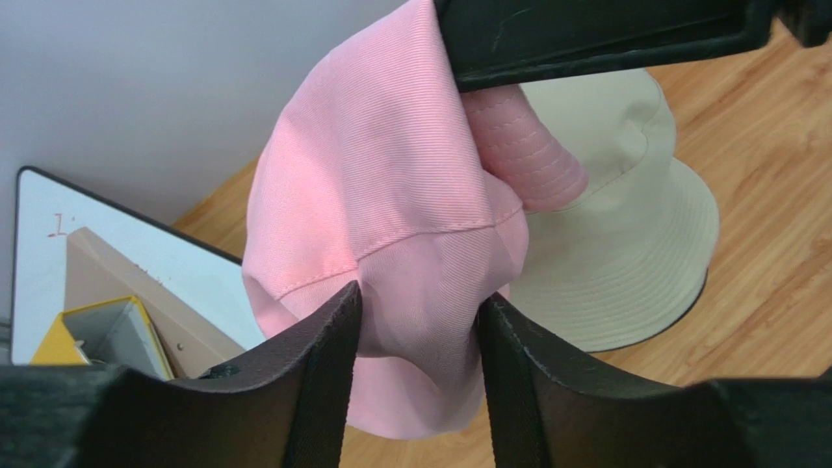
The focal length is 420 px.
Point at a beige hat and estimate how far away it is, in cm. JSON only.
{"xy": [611, 281], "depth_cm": 32.0}
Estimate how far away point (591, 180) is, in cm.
26.0
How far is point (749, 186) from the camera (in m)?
0.467
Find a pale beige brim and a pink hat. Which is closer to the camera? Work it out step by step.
Pale beige brim: pixel (608, 311), depth: about 33.0 cm
Pink hat: pixel (405, 166), depth: about 11.9 cm
Depths: 11.9 < 33.0
Closer: pink hat
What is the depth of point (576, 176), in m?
0.144
